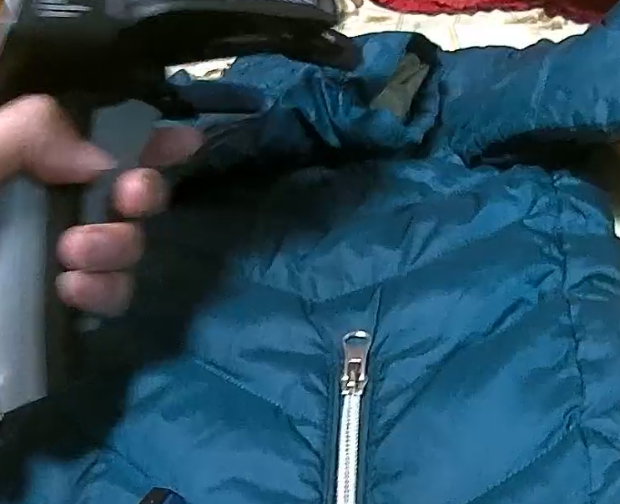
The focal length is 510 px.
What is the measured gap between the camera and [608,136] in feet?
0.684

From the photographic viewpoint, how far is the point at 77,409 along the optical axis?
19.3 centimetres

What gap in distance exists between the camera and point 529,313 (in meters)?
0.173

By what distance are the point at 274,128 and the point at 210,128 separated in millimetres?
37

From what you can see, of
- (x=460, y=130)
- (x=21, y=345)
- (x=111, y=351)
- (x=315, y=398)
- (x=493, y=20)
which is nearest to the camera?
(x=21, y=345)

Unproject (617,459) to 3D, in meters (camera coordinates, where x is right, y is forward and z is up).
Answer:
(0.088, 0.120, -0.058)

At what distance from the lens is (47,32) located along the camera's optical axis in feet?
0.436

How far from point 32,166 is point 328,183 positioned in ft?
0.556

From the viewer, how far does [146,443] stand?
0.569 ft

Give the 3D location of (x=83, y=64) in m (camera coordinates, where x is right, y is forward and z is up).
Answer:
(-0.073, 0.146, 0.061)

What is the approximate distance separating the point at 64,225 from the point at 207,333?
77 millimetres

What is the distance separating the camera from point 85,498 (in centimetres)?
16.1

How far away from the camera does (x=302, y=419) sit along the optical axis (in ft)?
0.558

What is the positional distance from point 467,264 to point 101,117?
15.1 cm

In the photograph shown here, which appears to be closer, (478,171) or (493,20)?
(478,171)

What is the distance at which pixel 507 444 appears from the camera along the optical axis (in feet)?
0.450

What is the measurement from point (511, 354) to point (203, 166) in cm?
20.8

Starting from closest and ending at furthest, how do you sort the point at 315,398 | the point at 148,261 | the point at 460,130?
the point at 315,398, the point at 148,261, the point at 460,130

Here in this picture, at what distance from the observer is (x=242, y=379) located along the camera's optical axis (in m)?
0.188

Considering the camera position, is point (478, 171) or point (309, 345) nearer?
point (309, 345)

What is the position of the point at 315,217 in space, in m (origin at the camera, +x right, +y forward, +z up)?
(0.002, 0.259, 0.017)

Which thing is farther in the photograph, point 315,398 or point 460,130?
point 460,130

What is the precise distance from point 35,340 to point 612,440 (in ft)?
0.605
